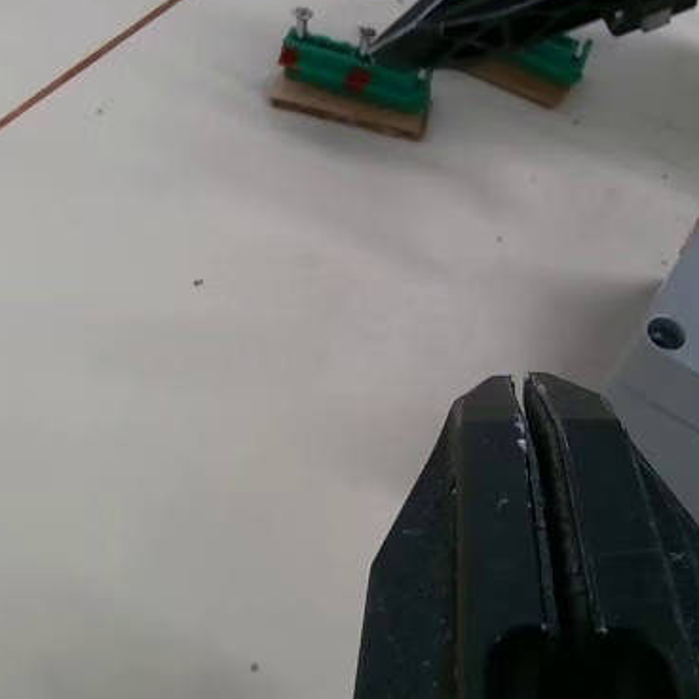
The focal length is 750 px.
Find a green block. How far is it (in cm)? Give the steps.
Pixel: (323, 63)
Opposite edges: (283, 50), (428, 93)
Size in the image = sqrt((428 - 283)^2 + (93 - 50)^2) = 151 px
Actual size: about 4.7 cm
Depth = focal length * actual size / size in the image = 750 * 4.7 / 151 = 23.3 cm
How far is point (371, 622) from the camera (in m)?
0.06
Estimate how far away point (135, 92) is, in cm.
23.5
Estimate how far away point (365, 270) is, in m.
0.21
